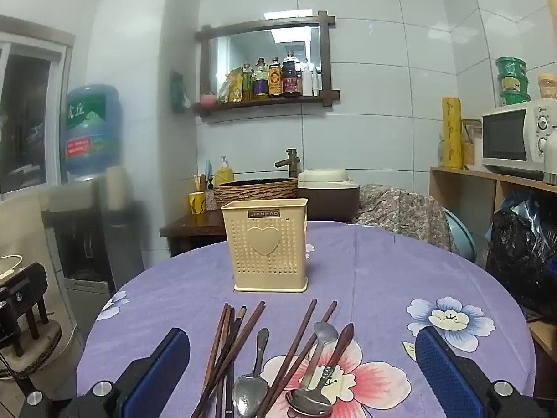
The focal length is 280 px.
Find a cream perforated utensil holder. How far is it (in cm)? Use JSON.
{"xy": [266, 232], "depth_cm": 46.0}
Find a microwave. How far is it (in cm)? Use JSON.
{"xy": [517, 131], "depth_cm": 70.2}
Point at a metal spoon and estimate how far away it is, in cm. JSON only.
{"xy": [251, 388], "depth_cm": 26.3}
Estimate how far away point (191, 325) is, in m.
0.390
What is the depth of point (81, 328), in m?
1.011
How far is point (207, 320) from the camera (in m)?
0.408
